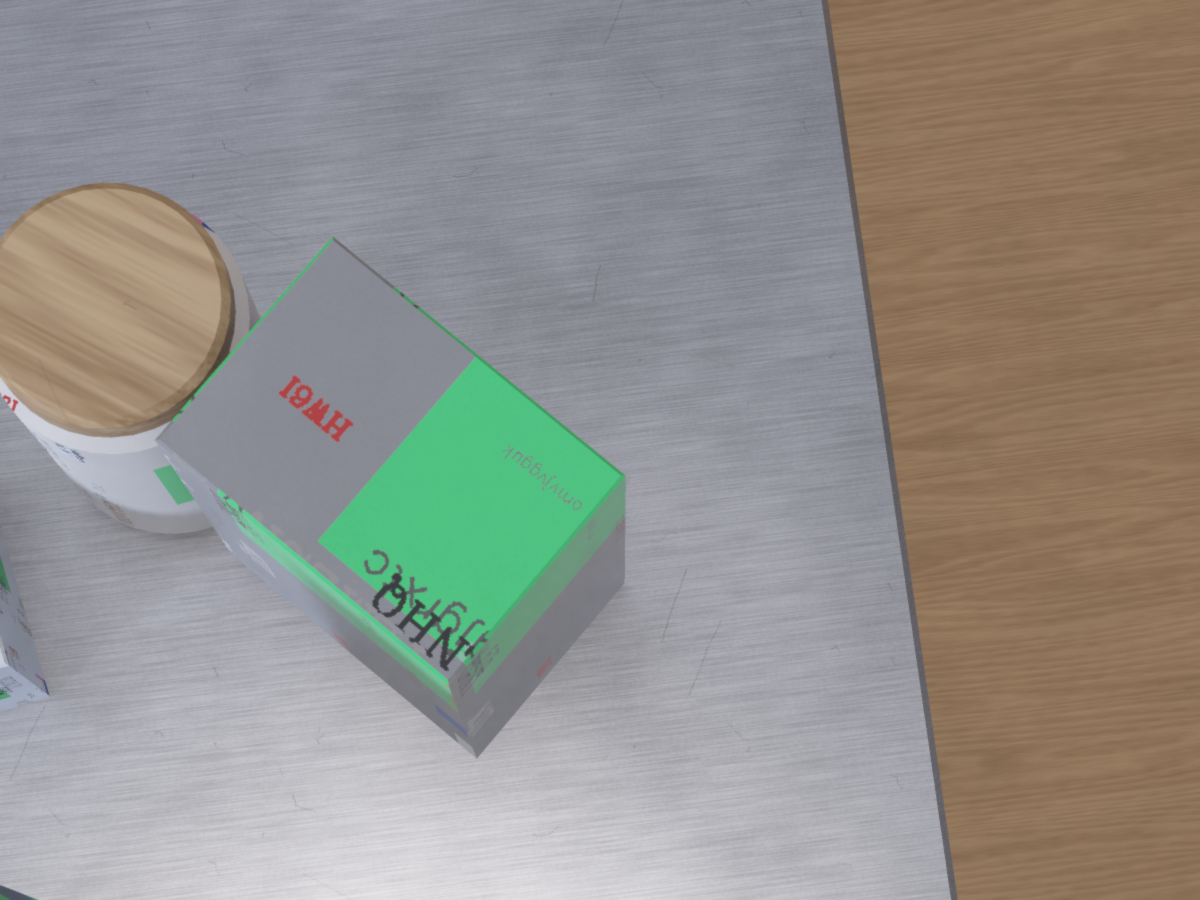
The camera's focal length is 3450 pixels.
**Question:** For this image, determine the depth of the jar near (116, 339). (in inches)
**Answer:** approximately 32 inches

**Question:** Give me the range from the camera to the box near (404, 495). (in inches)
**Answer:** approximately 31 inches

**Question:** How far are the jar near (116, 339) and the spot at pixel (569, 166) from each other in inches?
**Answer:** approximately 8 inches

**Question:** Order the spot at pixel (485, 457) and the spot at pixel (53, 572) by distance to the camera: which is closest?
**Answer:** the spot at pixel (485, 457)

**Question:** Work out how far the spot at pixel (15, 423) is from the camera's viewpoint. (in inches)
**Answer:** approximately 37 inches

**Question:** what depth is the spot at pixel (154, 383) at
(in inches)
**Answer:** approximately 32 inches

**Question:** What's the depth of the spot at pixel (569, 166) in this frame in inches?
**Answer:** approximately 38 inches

